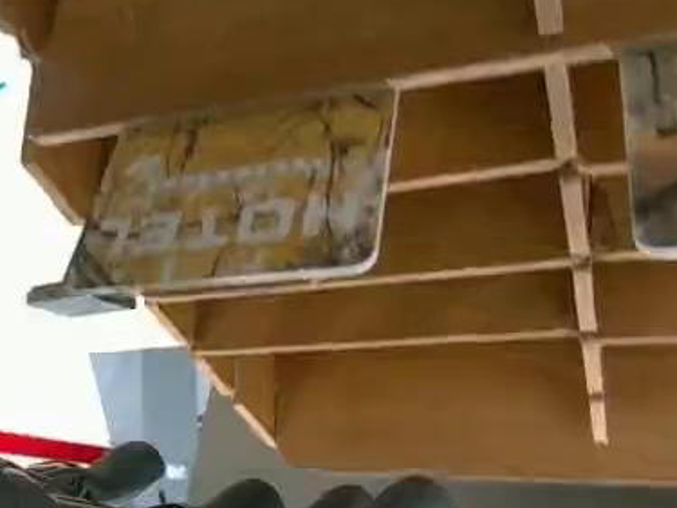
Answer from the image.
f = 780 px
If I drew a straight line from the surface at (125, 261) to the surface at (593, 147), how long would it be (metres)? A rough figure will do. Format: JSON

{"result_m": 0.08}

If I drew a straight line from the surface at (103, 87) to the surface at (2, 6), how long would it be (metres)? A rough figure will do. Format: JSON

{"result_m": 0.03}

If I drew a straight line from the surface at (120, 221) to the surface at (293, 380), how long would it be (metres)? A rough figure will do. Format: JSON

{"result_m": 0.13}

Estimate the camera's range to the surface at (125, 261). (in metres) A rough figure will do. Format: JSON

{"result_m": 0.13}

What depth does the camera see the surface at (593, 147) at (metres)? A rough figure will do. Format: JSON

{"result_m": 0.14}

Farther one, the surface at (120, 221) or the surface at (293, 380)? Format: JSON

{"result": "surface at (293, 380)"}

